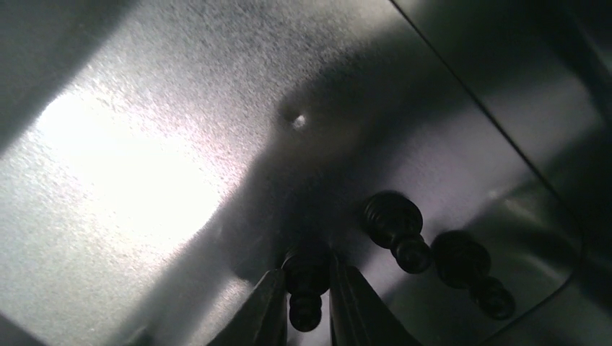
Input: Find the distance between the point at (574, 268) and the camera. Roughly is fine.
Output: approx. 4in
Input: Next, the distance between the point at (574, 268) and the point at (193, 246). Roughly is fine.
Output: approx. 5in
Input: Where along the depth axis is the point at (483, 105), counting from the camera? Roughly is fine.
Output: approx. 3in
